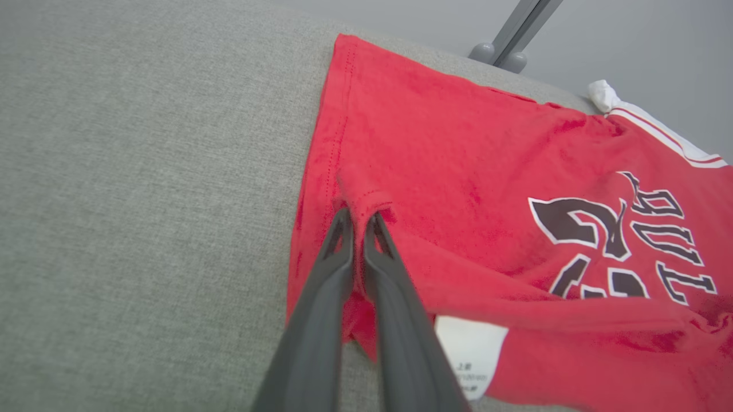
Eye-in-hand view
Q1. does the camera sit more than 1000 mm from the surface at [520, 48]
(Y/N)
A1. N

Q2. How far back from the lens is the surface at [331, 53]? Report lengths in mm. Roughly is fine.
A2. approx. 226 mm

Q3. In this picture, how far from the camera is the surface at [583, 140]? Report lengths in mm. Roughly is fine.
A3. approx. 221 mm

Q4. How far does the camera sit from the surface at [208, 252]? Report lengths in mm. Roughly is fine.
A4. approx. 130 mm

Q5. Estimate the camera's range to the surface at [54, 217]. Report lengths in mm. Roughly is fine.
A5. approx. 124 mm

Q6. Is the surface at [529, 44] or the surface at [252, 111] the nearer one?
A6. the surface at [252, 111]

